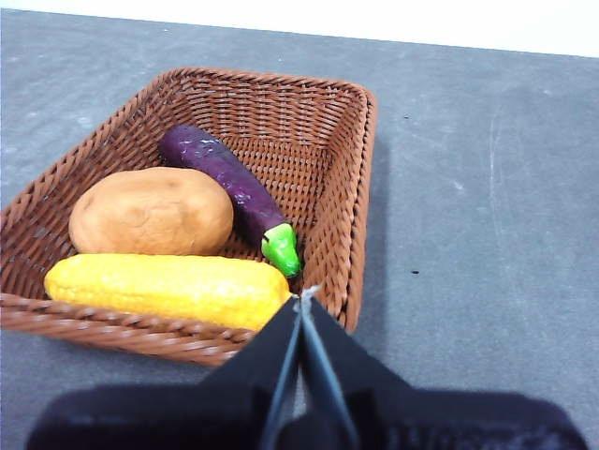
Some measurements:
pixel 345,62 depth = 60cm.
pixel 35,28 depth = 65cm.
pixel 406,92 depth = 53cm.
